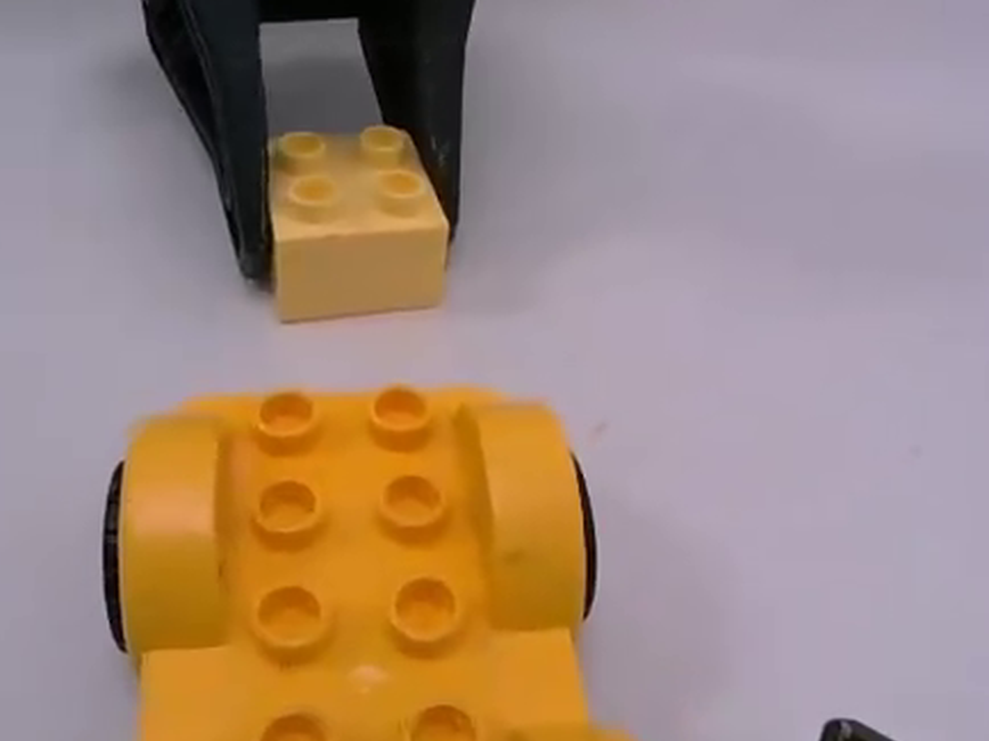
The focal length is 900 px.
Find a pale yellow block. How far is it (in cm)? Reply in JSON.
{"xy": [361, 231], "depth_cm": 16.2}
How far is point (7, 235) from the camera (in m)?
0.192
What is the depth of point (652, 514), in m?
0.145
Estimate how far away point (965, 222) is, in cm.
20.0
